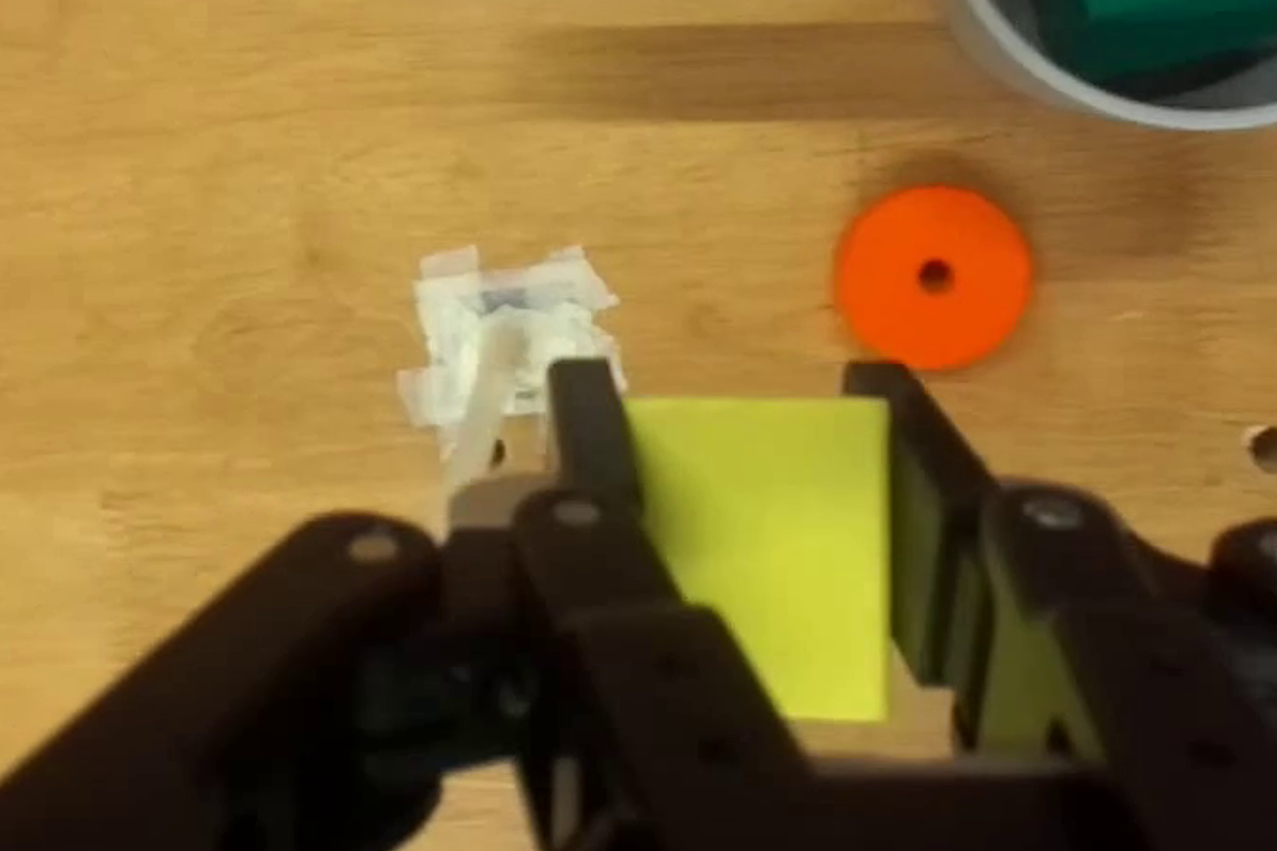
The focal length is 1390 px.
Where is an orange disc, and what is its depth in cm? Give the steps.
Pixel: (936, 262)
Endpoints: (836, 277), (1031, 277)
Apparent size = 1031 − 836 = 195 px
True size ≈ 3.7 cm
Distance from the camera = focal length × true size / apparent size = 1390 × 3.7 / 195 = 26.4 cm
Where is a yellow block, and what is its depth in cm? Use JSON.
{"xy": [760, 470], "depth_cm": 15.0}
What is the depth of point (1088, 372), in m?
0.283
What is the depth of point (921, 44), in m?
0.283
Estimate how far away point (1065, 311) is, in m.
0.282
